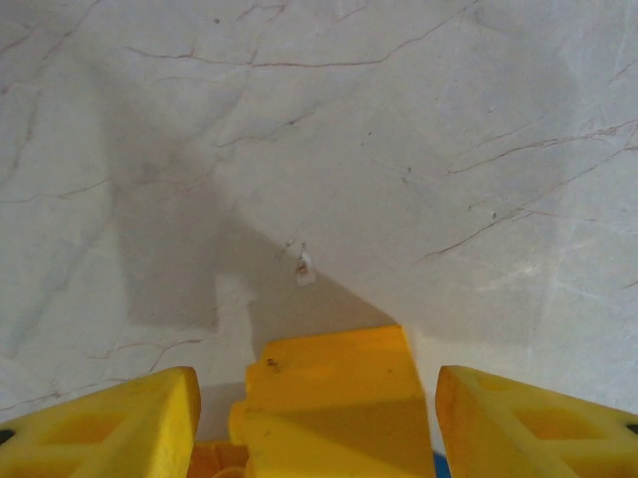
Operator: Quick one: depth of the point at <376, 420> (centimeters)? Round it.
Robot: The point at <376, 420> appears at a camera distance of 8 centimeters.
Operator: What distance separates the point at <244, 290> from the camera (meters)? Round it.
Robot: The depth of the point at <244, 290> is 0.11 meters.
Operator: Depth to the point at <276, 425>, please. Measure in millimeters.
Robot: The estimated depth of the point at <276, 425> from the camera is 80 millimeters.
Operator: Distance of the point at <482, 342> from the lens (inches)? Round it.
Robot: The range from the camera to the point at <482, 342> is 4 inches.
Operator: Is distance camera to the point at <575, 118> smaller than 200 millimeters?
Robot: Yes.
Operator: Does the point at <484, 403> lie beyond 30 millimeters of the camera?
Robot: Yes.
